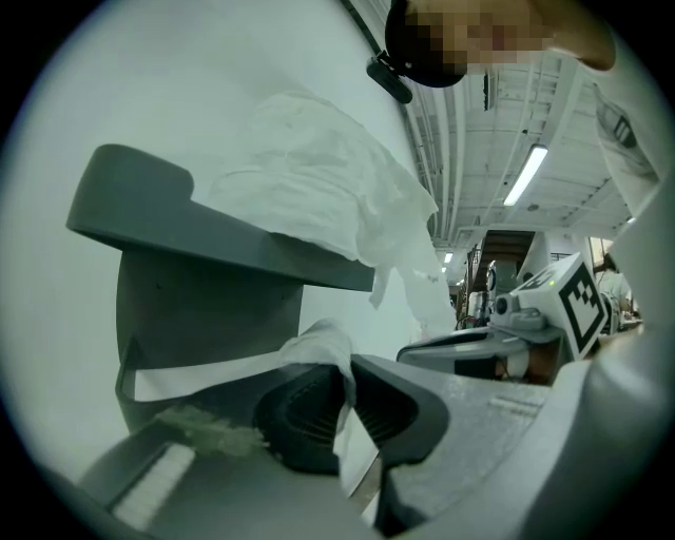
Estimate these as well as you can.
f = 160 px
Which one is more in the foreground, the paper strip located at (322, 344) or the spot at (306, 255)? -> the spot at (306, 255)
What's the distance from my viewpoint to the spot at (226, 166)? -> roughly 10.6 centimeters
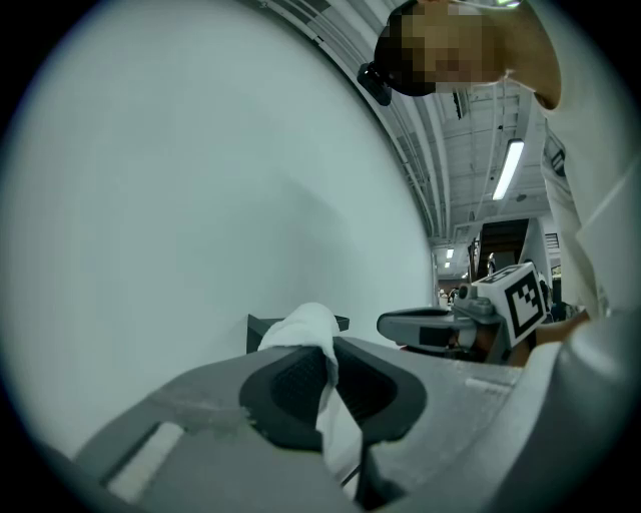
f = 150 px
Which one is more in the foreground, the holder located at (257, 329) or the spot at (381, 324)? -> the spot at (381, 324)
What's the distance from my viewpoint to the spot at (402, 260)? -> roughly 96.1 centimeters
